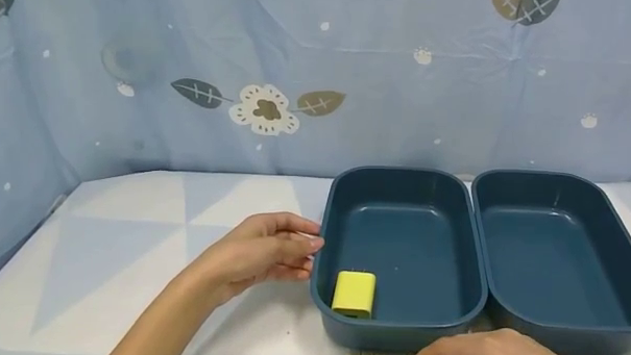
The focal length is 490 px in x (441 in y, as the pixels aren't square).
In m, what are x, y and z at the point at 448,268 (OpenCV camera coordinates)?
(0.148, 0.113, 0.557)

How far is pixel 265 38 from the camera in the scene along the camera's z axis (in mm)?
577

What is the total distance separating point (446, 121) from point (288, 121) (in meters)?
0.210

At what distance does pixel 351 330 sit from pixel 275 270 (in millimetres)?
100

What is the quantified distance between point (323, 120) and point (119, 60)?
272 mm

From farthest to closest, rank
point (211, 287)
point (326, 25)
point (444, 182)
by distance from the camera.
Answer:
point (444, 182), point (326, 25), point (211, 287)

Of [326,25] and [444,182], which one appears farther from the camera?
[444,182]

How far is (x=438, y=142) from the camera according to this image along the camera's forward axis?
659 millimetres

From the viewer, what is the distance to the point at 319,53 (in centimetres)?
57.6

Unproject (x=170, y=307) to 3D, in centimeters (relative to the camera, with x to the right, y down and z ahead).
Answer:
(-10.8, 10.7, 41.8)

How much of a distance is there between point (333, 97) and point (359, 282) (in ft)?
0.829

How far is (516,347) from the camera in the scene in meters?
0.340

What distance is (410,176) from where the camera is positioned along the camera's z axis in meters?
0.612

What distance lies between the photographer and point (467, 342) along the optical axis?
36.0cm

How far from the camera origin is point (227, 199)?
688mm

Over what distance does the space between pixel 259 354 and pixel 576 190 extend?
0.419 m

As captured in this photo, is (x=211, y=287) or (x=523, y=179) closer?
(x=211, y=287)

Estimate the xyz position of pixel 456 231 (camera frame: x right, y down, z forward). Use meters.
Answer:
(0.169, 0.073, 0.594)

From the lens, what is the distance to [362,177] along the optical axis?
0.631 meters

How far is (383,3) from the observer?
1.701 ft

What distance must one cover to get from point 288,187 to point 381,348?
0.289 m

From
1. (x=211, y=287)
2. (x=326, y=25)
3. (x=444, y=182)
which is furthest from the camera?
(x=444, y=182)
